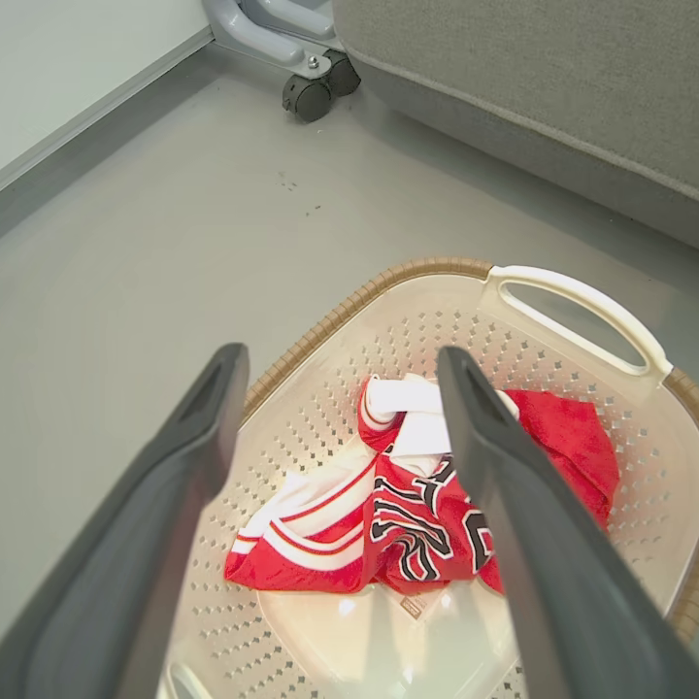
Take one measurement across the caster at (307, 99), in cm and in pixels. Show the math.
True span ≈ 6.4 cm
Opposite edges: (282, 94), (331, 104)
Apparent span = sqrt((331 - 282)^2 + (104 - 94)^2) = 50 px
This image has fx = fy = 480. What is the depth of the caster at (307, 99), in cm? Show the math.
Depth = focal length * true span / apparent span = 480 * 6.4 / 50 = 61.4 cm
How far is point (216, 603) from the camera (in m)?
0.283
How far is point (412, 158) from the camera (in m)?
0.571
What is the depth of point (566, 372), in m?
0.314
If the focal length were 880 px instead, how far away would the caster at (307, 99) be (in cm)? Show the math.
Depth = focal length * true span / apparent span = 880 * 6.4 / 50 = 112.6 cm
